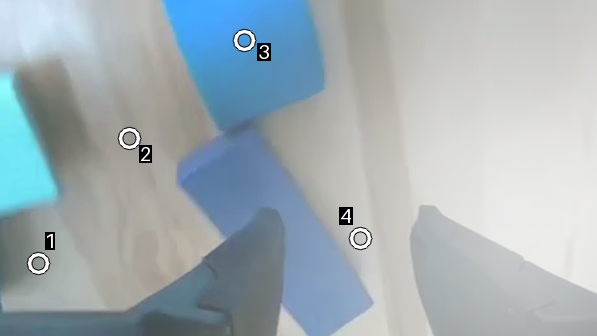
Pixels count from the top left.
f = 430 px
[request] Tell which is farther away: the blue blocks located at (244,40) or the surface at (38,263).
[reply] the surface at (38,263)
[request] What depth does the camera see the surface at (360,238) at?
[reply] approx. 148 mm
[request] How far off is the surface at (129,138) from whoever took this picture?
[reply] approx. 114 mm
